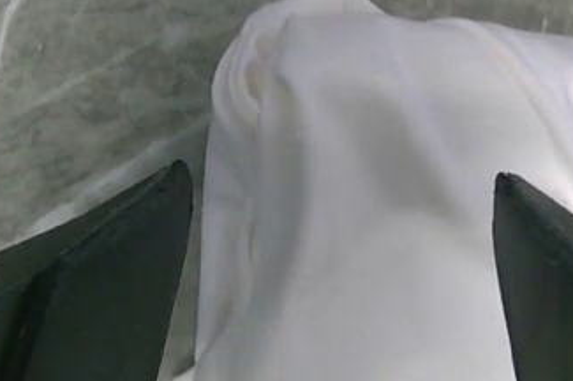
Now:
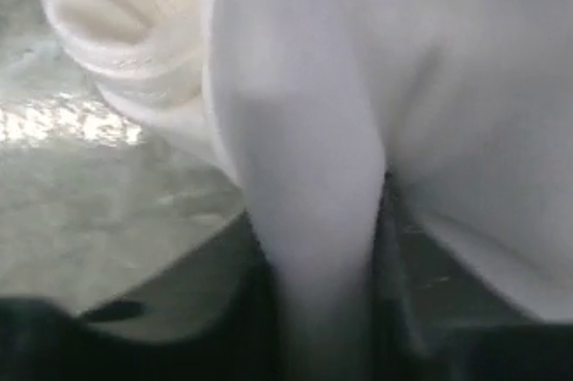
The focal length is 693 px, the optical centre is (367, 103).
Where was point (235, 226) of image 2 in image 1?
on the gripper
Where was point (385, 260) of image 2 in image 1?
on the gripper
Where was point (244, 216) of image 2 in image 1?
on the gripper
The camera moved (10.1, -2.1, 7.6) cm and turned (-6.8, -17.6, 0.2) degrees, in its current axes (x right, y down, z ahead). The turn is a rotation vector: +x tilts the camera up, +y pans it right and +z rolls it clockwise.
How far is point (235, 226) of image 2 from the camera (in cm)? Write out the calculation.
In image 1: it moves with the camera, so can't triangulate
Estimated depth ~ 10.8 cm
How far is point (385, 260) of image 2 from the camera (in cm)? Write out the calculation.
In image 1: it moves with the camera, so can't triangulate
Estimated depth ~ 9.8 cm
